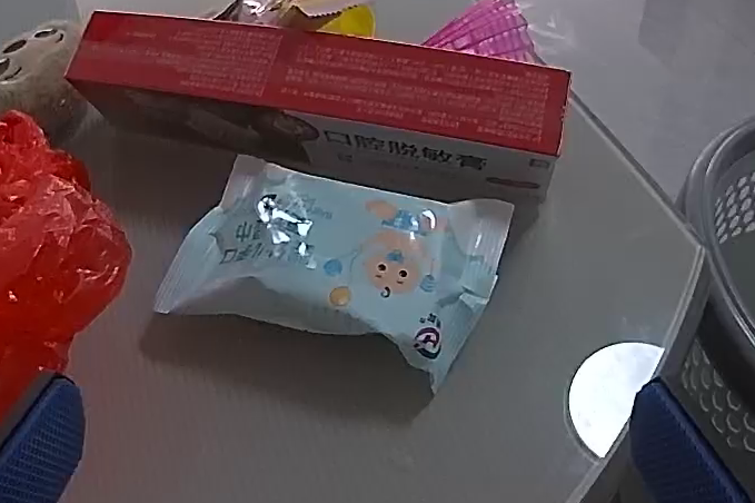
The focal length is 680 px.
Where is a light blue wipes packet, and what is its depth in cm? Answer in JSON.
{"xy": [337, 278], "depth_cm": 20.9}
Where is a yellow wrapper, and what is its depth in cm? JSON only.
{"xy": [326, 6], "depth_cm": 26.4}
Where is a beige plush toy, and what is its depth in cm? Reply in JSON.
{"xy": [20, 78], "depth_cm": 29.2}
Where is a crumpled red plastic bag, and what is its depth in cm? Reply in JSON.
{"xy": [3, 289], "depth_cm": 16.2}
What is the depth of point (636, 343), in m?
0.228
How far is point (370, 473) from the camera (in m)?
0.197
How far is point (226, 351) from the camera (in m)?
0.231
